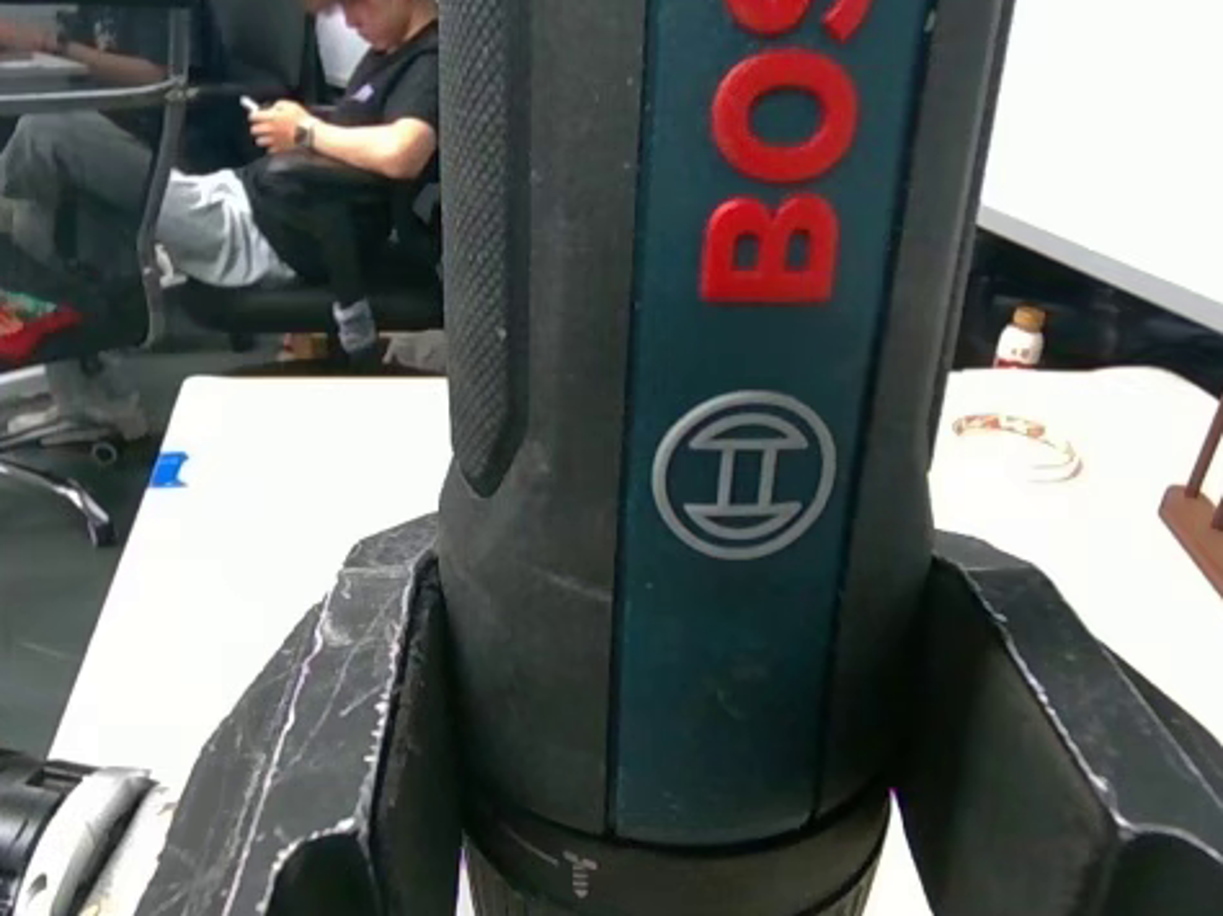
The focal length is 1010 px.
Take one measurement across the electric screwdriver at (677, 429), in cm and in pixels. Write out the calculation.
Real span ≈ 3.2 cm
Edges: (452, 429), (930, 429)
Span in pixels = 930 − 452 = 478 px
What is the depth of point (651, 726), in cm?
7.0
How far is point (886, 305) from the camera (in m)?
0.062
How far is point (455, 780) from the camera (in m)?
0.080
